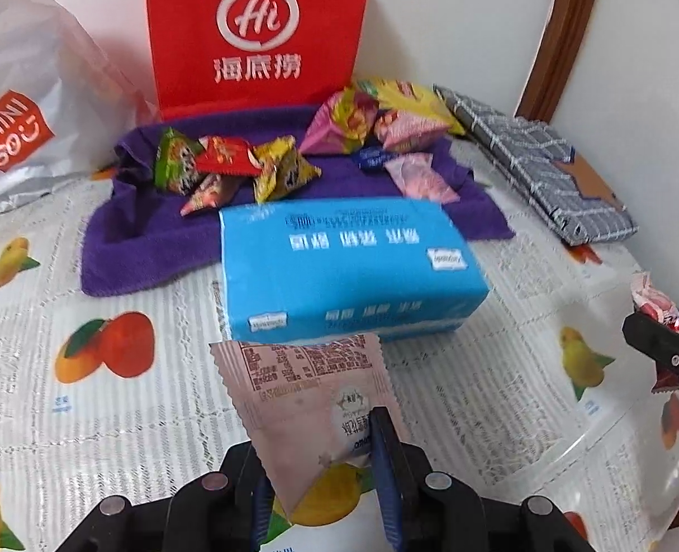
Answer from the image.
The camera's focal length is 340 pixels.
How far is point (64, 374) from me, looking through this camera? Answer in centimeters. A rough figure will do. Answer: 17
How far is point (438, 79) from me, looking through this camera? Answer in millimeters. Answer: 528
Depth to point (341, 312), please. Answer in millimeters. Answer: 174
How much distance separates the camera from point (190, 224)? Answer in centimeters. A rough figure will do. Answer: 27
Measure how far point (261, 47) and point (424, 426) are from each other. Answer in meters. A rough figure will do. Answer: 0.38
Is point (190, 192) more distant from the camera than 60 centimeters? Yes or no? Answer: No.
